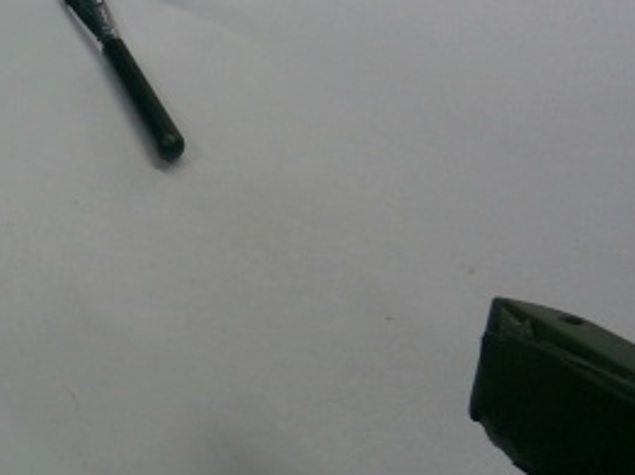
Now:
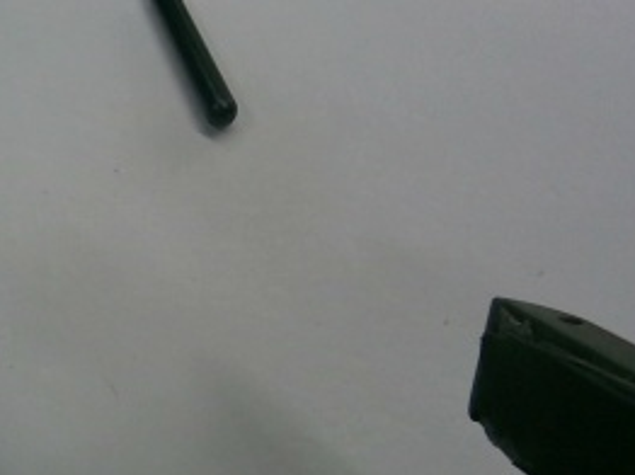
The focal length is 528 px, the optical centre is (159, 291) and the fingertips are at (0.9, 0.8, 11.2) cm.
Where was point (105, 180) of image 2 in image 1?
[65, 211]
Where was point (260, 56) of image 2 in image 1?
[205, 101]
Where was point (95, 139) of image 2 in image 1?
[56, 176]
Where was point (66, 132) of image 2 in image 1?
[29, 171]
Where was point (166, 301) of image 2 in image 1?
[125, 315]
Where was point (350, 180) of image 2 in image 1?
[292, 200]
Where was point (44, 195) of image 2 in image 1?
[9, 226]
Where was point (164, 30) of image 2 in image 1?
[117, 82]
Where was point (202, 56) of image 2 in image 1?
[150, 100]
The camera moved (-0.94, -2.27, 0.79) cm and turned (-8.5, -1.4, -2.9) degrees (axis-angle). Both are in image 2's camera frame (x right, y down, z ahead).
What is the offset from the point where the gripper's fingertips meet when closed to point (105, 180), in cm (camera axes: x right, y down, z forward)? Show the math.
Same point in image 1: (65, 211)
Lens distortion: small
Without the rotation = (65, 211) rotated by (8.5, 1.4, 2.9) degrees = (82, 124)
Shift in y = 124 - 180 = -56 px
Pixels from centre = 124 - 291 = -167 px
Depth = (focal length * move down - pixels from centre * move ahead) / shift = (528 * (-2.27) - (-167) * 0.79) / (-56) = (-1198.56 - (-131.93)) / (-56) = -1066.63 / (-56) = 19.0 cm
Right of the camera = (x - centre x) * depth / focal length = (105 - 159) * 19.0 / 528 = -1.9 cm
Down from the camera = (y - centre y) * depth / focal length = (180 - 291) * 19.0 / 528 = -4.0 cm
From the fingertips = (right, down, depth) - fingertips = (-1.9, -4.0, 19.0) - (0.9, 0.8, 11.2) = (-2.8, -4.8, 7.8) cm
Between the fingers? no
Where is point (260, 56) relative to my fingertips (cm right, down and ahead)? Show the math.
Same point in image 1: (205, 101)
Lens distortion: small
Without the rotation = (205, 101) rotated by (8.5, 1.4, 2.9) degrees = (234, 9)
Shift in y = 9 - 56 = -47 px
Pixels from centre = 9 - 291 = -282 px
Depth = (focal length * move down - pixels from centre * move ahead) / shift = (528 * (-2.27) - (-282) * 0.79) / (-47) = (-1198.56 - (-222.78)) / (-47) = -975.78 / (-47) = 20.8 cm
Right of the camera = (x - centre x) * depth / focal length = (260 - 159) * 20.8 / 528 = 4.0 cm
Down from the camera = (y - centre y) * depth / focal length = (56 - 291) * 20.8 / 528 = -9.3 cm
From the fingertips = (right, down, depth) - fingertips = (4.0, -9.3, 20.8) - (0.9, 0.8, 11.2) = (3.1, -10.1, 9.6) cm
Between the fingers? no
